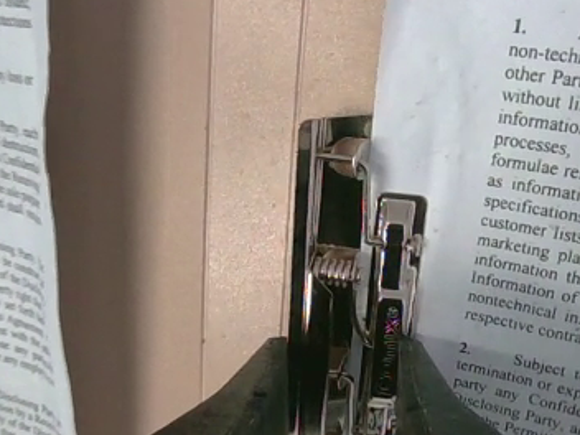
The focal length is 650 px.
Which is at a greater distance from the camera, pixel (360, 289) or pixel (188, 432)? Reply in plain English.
The more distant is pixel (360, 289).

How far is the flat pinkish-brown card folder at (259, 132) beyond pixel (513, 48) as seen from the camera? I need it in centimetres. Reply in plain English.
It's 3 centimeters farther away.

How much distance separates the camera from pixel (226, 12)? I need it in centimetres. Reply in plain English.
Roughly 15 centimeters from the viewpoint.

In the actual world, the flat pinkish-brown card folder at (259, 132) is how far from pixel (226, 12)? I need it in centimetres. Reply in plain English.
Approximately 3 centimeters.

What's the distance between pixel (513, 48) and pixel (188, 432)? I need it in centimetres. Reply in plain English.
Somewhere around 9 centimeters.

